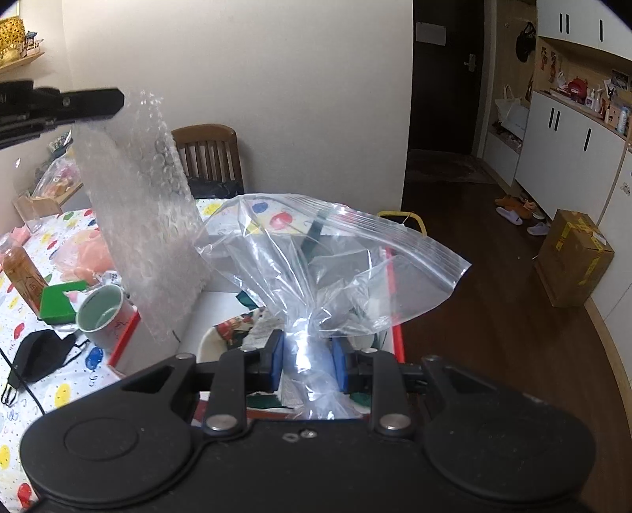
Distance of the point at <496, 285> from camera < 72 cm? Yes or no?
no
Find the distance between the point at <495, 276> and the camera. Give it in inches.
54.5 in
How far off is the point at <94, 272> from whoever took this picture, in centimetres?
42.5 cm
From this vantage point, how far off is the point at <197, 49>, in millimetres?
886 mm
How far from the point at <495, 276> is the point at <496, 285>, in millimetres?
67 mm
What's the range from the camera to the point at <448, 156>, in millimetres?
2503 mm
